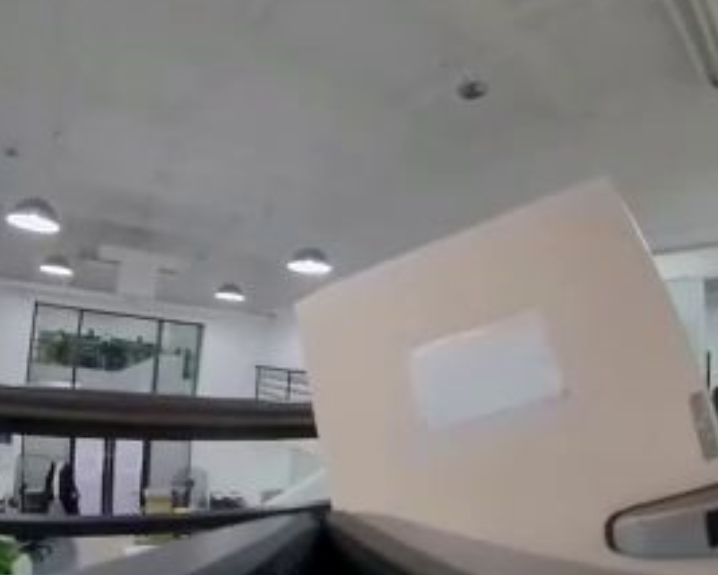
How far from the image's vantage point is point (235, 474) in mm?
6113

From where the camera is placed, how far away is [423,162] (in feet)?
14.49

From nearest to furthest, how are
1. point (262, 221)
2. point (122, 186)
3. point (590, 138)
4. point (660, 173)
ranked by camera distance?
point (660, 173), point (590, 138), point (122, 186), point (262, 221)

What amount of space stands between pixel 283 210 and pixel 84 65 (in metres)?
2.89

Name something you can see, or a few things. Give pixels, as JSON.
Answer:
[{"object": "folder", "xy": [517, 393]}]

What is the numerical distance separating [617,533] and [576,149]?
4298 millimetres

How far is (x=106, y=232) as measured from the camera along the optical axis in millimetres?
5008

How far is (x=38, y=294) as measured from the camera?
17.458 feet

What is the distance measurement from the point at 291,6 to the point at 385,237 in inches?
126.89

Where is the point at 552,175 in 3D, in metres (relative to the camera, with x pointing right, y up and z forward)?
(1.907, 1.104, 3.825)

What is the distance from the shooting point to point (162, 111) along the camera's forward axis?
11.247ft

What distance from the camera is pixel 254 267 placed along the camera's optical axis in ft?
20.68

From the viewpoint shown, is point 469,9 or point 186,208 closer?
point 469,9

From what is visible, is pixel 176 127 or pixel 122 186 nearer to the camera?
pixel 176 127

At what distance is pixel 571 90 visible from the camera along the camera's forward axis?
325.6 centimetres

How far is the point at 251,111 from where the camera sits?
11.867 ft

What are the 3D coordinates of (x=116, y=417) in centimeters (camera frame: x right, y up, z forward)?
(-38.2, -20.6, 55.2)

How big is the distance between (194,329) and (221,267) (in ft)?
4.21
